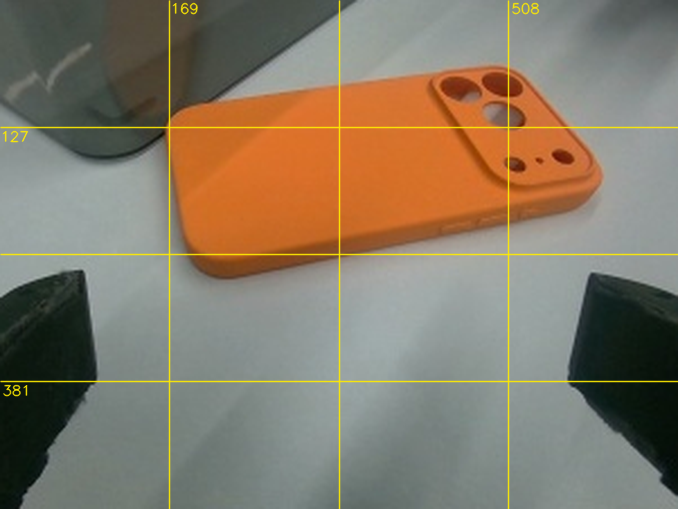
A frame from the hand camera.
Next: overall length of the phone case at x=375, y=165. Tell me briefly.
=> I'd put the phone case at x=375, y=165 at 150 mm.
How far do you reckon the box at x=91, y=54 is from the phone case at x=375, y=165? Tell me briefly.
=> Estimated: 102 mm.
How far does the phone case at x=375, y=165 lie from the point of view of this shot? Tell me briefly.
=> Roughly 174 mm from the viewpoint.
